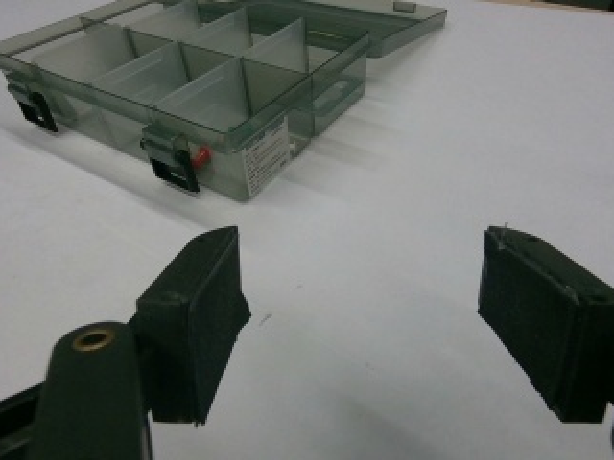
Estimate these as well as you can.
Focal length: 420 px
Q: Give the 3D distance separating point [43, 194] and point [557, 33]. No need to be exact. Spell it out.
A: forty centimetres
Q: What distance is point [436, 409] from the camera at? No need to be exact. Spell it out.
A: thirteen centimetres
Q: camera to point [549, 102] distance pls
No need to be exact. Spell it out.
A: twenty-six centimetres
